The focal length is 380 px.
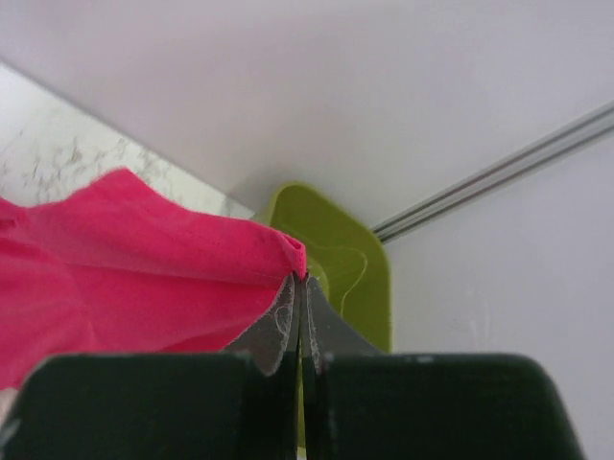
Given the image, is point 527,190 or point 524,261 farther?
point 527,190

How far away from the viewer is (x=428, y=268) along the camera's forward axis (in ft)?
2.024

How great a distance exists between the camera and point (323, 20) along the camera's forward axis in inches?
17.43

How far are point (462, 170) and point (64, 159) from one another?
1.987ft

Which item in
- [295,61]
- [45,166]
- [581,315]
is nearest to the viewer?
[581,315]

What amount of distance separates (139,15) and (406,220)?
513 mm

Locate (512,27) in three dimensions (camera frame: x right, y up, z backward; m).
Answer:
(0.236, 0.232, -0.422)

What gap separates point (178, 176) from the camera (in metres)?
0.665

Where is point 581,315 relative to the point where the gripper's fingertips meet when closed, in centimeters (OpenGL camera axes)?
(30.8, -7.4, -26.2)

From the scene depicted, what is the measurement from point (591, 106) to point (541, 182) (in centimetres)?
11.0

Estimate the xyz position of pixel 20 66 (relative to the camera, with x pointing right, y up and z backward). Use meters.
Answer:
(-0.417, 0.241, -0.544)

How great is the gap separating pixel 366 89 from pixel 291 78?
0.103m

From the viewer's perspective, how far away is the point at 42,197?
1.654ft

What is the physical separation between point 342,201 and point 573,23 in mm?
402

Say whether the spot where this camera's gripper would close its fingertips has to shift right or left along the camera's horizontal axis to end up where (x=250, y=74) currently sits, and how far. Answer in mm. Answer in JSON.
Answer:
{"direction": "left", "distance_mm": 72}

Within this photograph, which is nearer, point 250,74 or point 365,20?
point 365,20

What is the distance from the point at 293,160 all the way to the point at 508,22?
34.6cm

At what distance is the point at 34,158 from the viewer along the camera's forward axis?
20.39 inches

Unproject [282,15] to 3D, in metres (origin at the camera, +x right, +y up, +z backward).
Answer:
(-0.027, 0.257, -0.445)

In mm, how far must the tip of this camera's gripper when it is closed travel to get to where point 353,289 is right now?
587

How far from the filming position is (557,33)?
0.421 meters

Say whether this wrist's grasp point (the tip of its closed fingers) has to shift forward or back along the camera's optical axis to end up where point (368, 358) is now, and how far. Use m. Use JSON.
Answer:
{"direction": "back", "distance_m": 0.115}

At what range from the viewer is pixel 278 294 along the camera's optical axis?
0.120 metres

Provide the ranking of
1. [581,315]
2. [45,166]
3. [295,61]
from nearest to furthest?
[581,315]
[295,61]
[45,166]

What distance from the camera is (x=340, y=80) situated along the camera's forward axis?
0.501m

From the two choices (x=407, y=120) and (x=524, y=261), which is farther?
(x=407, y=120)

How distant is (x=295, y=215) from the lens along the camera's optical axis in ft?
2.192
